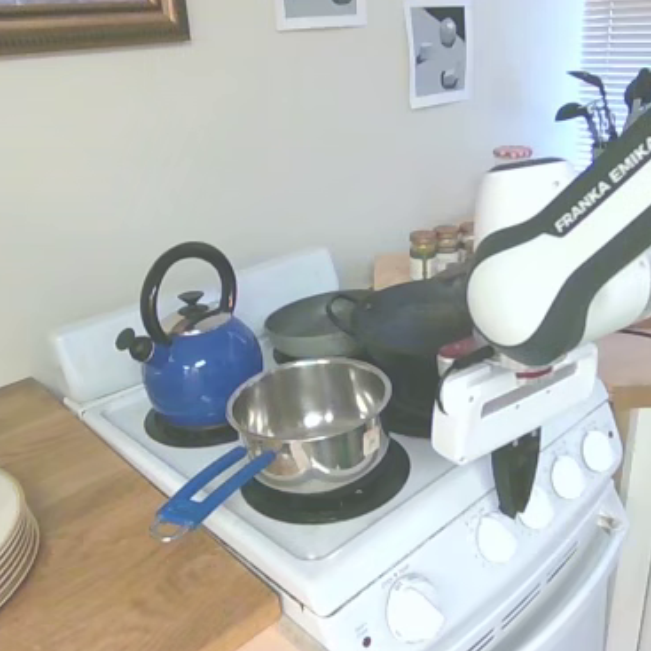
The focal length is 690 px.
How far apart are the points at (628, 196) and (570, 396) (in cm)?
32.3
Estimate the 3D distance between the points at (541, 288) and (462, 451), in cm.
20.6
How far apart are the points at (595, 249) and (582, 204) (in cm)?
2.8
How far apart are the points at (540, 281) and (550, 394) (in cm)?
24.3
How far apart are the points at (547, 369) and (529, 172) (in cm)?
18.2
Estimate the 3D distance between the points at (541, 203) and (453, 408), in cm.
18.8
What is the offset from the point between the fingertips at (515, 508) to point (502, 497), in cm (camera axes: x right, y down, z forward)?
-1.4, -1.2, -0.4
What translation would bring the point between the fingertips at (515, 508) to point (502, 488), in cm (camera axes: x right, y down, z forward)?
-1.5, -2.3, -1.1
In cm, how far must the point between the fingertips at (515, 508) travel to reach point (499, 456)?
6.9
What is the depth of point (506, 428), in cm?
63.5
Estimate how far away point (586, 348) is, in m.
0.665
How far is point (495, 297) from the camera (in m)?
0.478
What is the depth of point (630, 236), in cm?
40.9
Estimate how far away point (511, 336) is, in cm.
47.9
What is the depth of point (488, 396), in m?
0.614
